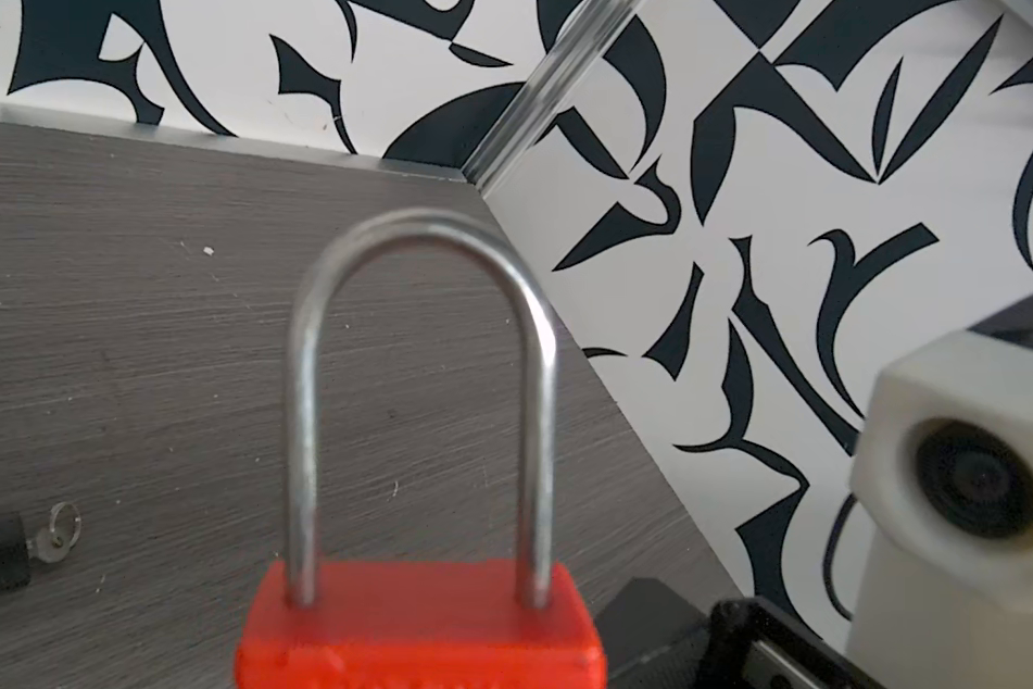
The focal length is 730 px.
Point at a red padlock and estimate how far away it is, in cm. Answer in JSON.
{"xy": [421, 677], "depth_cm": 7.5}
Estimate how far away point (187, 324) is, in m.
0.485
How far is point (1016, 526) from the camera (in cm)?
11.6
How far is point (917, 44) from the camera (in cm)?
61.0
